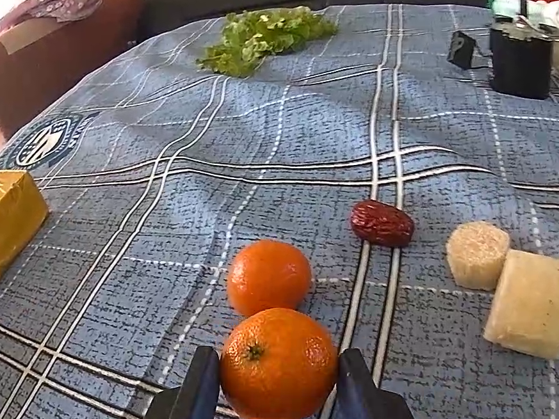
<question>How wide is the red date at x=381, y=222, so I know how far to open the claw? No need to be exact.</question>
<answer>20 mm</answer>
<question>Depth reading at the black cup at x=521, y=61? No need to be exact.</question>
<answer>229 mm</answer>
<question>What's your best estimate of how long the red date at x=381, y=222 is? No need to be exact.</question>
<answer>31 mm</answer>
